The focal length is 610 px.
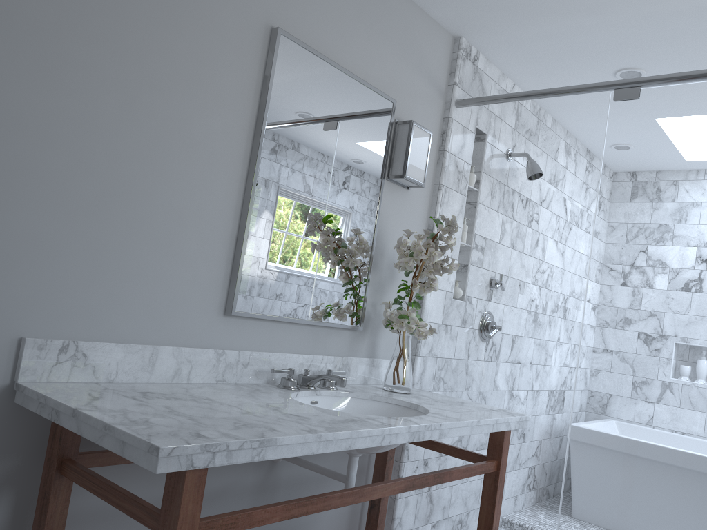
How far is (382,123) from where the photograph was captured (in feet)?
8.27

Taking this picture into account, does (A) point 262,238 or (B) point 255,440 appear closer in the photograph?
(B) point 255,440

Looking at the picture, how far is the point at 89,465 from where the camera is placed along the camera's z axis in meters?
1.60

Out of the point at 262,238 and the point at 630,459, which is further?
the point at 630,459

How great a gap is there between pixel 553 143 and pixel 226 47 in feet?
18.8

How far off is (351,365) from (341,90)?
1082 mm

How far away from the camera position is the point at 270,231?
2.09 m

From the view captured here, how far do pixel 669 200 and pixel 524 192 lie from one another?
1.67 m

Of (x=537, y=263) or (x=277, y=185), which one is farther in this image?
(x=537, y=263)

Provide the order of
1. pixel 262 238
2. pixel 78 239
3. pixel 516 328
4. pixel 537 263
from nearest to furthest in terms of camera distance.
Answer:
pixel 78 239 → pixel 262 238 → pixel 516 328 → pixel 537 263

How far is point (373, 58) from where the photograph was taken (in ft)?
8.17

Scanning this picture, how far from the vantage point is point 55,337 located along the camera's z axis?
5.18ft

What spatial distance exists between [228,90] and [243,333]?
0.79 metres

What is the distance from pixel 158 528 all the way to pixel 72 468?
0.40 meters

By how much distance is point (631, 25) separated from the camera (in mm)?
2605

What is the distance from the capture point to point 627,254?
6.69 metres

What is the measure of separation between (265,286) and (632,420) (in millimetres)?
4944

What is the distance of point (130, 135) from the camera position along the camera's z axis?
1.70 m

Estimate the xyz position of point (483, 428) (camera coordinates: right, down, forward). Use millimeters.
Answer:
(441, 556, 2077)

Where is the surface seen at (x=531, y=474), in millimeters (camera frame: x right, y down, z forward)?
(1589, 1873, 5474)

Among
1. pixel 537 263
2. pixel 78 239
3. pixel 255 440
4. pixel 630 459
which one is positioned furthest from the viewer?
pixel 537 263

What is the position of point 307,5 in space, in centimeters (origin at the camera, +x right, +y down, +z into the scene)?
(-16, -93, 219)

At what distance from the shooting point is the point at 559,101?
691 cm
